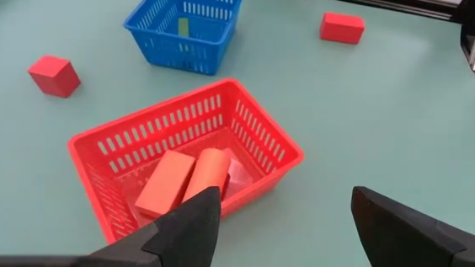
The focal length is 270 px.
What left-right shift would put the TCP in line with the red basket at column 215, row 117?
2.4 in to the left
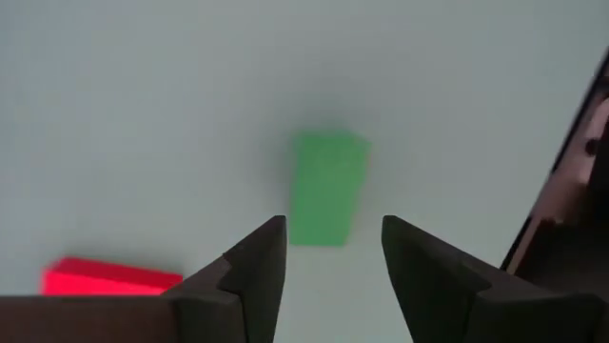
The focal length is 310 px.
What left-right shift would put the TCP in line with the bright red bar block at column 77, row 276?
4.8 in to the left
